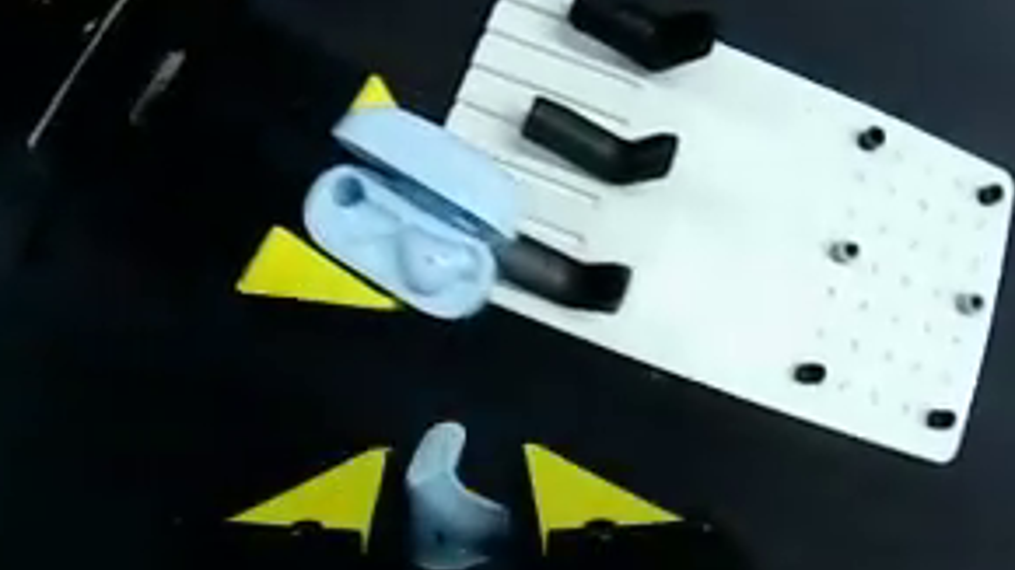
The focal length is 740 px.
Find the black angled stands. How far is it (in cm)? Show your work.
Location: (638, 29)
Endpoints: (569, 20), (710, 48)
Size in pixels = √((710 − 569)² + (48 − 20)²) = 144 px
Real size ≈ 6.5 cm
Distance = focal length × real size ÷ size in pixels = 740 × 6.5 ÷ 144 = 33.4 cm
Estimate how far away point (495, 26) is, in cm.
35.3
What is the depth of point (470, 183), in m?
0.169
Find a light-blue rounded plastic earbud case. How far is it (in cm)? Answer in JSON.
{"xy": [397, 232], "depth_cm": 17.6}
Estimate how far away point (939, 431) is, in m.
0.301
